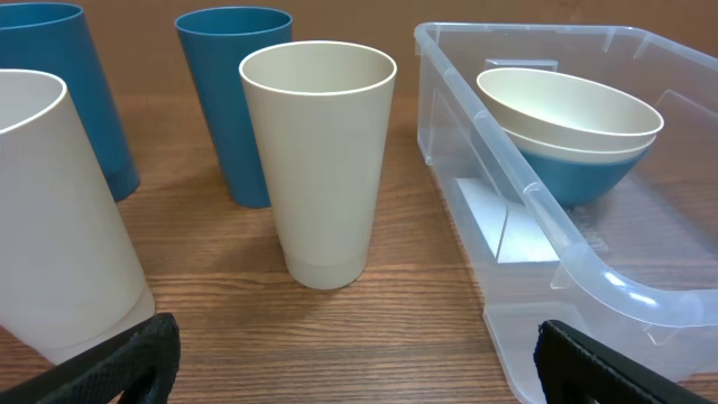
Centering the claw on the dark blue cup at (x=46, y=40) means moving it 22.5 centimetres left and 6.3 centimetres up.
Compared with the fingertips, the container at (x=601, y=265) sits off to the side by 9.7 centimetres right.
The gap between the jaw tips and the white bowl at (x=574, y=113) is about 42.1 centimetres.
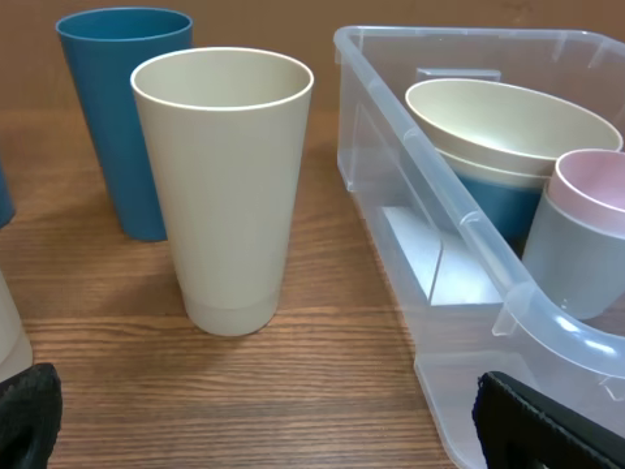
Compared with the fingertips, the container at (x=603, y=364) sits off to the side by 10.4 centimetres right.
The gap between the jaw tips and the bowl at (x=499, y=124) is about 42.0 centimetres.
